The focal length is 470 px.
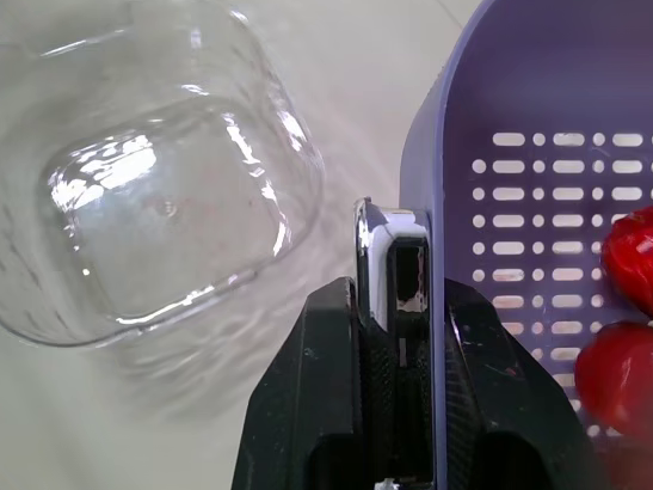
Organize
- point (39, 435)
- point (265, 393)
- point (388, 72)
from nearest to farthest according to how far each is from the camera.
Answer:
1. point (265, 393)
2. point (39, 435)
3. point (388, 72)

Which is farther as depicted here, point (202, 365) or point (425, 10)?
point (425, 10)

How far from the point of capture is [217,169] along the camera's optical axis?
0.289 meters

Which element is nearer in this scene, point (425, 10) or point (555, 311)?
point (555, 311)

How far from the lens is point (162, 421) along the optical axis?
25.0 cm

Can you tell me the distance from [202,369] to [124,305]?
0.186 ft

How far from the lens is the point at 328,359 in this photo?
0.065 metres

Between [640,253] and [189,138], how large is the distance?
250 mm

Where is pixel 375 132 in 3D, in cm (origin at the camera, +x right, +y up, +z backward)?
(3.1, 7.2, -29.9)

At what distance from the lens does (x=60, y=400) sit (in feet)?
0.819

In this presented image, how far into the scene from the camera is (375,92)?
1.011ft

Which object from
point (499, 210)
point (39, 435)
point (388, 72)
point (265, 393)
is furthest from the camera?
point (388, 72)

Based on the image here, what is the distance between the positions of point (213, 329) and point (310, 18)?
0.216 m

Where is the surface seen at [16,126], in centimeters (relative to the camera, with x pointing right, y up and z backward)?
(-18.5, 7.1, -28.4)

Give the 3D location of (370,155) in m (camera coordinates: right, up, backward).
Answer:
(0.028, 0.056, -0.294)

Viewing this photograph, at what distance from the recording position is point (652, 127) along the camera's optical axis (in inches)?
5.04

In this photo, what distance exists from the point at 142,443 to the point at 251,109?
0.663 feet

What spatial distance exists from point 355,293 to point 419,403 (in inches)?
0.84

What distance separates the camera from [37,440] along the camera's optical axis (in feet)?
0.802

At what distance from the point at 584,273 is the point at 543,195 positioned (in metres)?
0.025

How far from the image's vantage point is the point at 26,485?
23.9 centimetres

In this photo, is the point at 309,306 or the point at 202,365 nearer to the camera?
the point at 309,306

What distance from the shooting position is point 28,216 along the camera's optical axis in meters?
0.271
